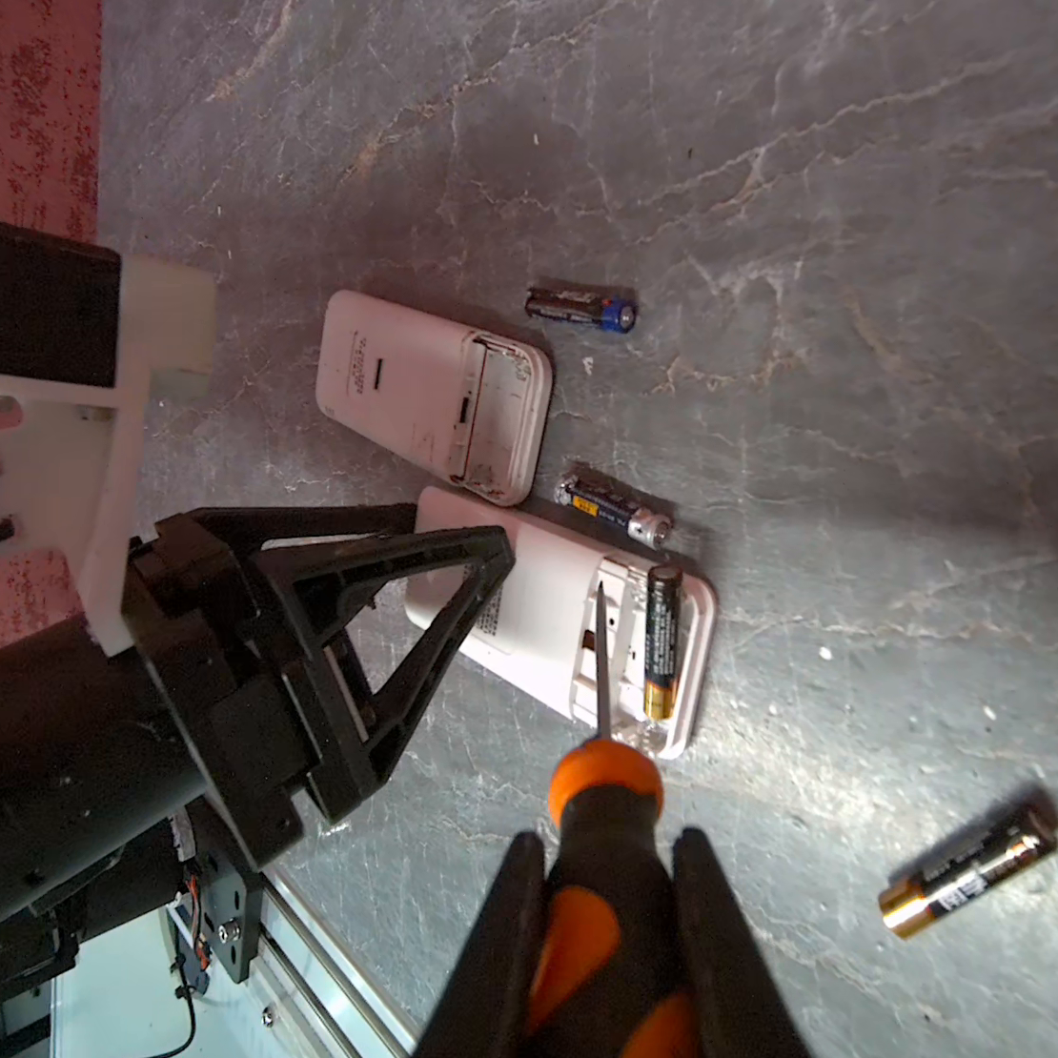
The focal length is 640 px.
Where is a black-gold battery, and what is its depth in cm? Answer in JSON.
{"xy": [955, 880], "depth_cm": 14.5}
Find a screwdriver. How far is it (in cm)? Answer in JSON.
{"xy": [612, 1018], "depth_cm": 6.3}
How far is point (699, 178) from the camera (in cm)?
18.9
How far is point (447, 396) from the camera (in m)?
0.236
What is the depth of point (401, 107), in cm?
27.4
